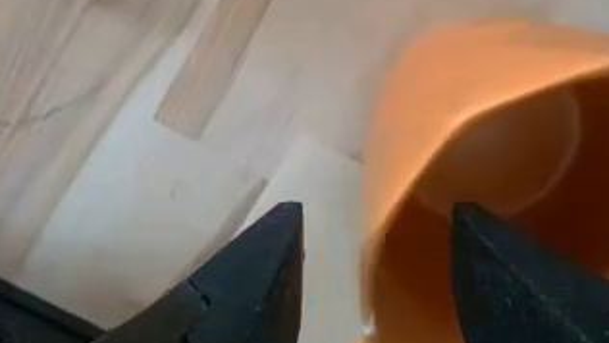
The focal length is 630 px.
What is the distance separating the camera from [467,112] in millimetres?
99

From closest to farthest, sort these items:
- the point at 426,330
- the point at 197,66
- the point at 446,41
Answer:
the point at 426,330 → the point at 446,41 → the point at 197,66

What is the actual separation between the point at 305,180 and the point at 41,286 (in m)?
0.105

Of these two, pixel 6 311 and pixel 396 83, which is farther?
pixel 6 311

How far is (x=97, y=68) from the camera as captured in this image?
200mm

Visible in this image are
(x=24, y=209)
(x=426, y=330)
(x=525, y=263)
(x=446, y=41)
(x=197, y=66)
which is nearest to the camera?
(x=525, y=263)

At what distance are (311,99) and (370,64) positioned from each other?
0.022 meters

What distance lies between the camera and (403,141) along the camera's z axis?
0.382 ft

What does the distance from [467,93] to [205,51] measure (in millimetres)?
110

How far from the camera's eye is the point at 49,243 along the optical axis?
0.743 ft

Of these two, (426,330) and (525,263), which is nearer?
(525,263)

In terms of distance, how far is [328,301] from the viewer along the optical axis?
233 mm

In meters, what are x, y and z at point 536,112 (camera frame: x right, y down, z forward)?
(0.072, -0.018, 0.190)

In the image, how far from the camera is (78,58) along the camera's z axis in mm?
199

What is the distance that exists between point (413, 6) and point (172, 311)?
146 millimetres

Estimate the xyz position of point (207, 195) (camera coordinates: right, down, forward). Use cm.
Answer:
(-3.3, 0.8, 21.7)

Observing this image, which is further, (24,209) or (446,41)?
(24,209)

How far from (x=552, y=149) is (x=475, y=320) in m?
0.118

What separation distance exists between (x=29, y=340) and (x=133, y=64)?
0.103 m

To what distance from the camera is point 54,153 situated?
0.212 meters

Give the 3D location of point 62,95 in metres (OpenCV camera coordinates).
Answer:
(-0.078, -0.025, 0.204)

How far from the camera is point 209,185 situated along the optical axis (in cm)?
21.6

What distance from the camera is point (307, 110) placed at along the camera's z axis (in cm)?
20.4
